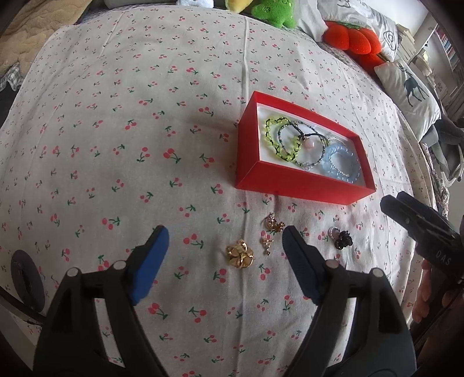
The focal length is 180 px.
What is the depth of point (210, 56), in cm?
25.3
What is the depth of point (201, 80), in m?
0.22
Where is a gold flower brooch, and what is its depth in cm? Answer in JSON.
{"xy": [240, 254], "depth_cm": 15.6}
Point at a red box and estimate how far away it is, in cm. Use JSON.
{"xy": [302, 184], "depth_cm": 16.4}
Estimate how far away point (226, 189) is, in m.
0.18
